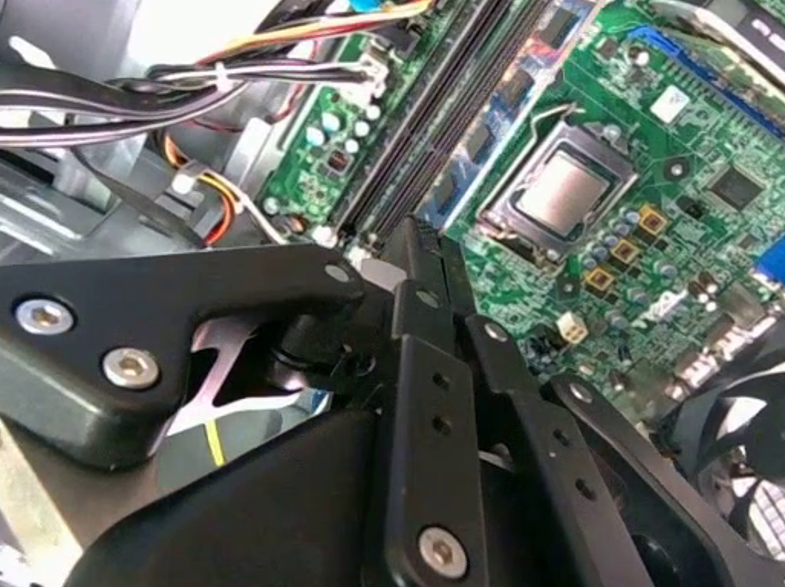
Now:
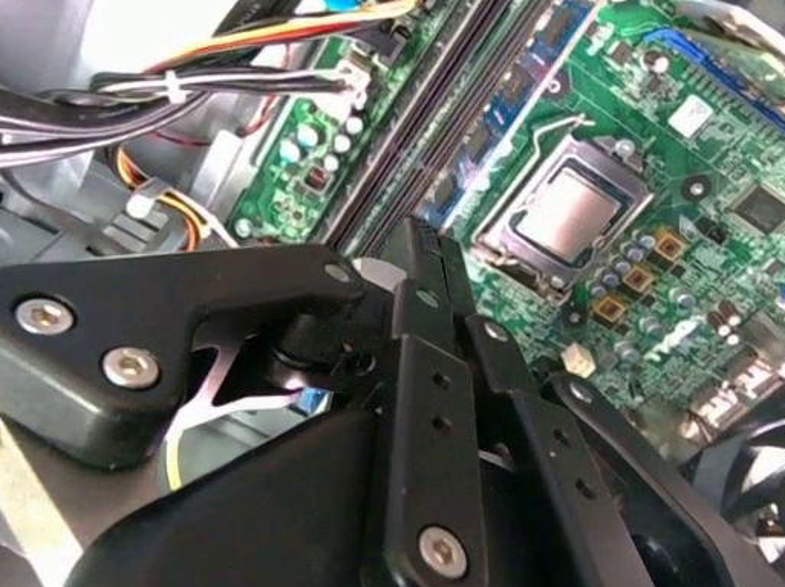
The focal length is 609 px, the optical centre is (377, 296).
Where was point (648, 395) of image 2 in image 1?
[635, 359]
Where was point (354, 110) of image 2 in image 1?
[373, 99]
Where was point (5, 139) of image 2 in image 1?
[77, 120]
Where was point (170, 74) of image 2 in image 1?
[219, 65]
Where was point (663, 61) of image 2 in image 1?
[644, 56]
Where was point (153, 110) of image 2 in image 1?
[203, 97]
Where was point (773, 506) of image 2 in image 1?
[742, 448]
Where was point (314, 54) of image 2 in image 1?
[337, 48]
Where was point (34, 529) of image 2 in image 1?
on the gripper
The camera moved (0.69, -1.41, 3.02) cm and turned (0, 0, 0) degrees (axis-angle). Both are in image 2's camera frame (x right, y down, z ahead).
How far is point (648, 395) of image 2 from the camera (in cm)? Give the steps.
Same point in image 1: (635, 359)
Lens distortion: small
Corrected for the turn = (635, 359) rotated by (0, 0, 0) degrees = (635, 359)
Disparity in y = 359 - 395 = -36 px
Pixels from centre = 359 - 296 = 63 px
Depth = (focal length × move down - pixels from centre × move ahead) / disparity = (609 × (-1.41) - 63 × 3.02) / (-36) = (-858.69 - 190.26) / (-36) = -1048.95 / (-36) = 29.1 cm
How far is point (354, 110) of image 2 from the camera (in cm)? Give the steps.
Same point in image 1: (373, 99)
Lens distortion: small
Corrected for the turn = (373, 99) rotated by (0, 0, 0) degrees = (373, 99)
Disparity in x = 373 - 354 = 19 px
Pixels from centre = 373 - 377 = -4 px
Depth = (focal length × move right - pixels from centre × move ahead) / disparity = (609 × 0.69 - (-4) × 3.02) / 19 = (420.21 - (-12.08)) / 19 = 432.29 / 19 = 22.8 cm
